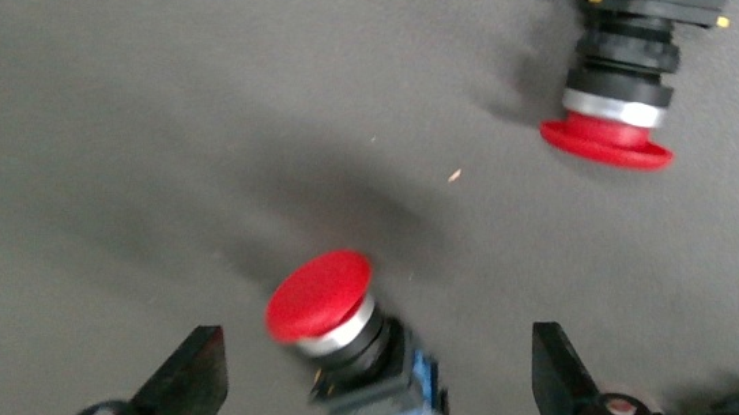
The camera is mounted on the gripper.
Cam view up-or-down from the tool axis for the red-capped button located at [323, 293] = up
lateral correction for the red-capped button located at [323, 293] = left
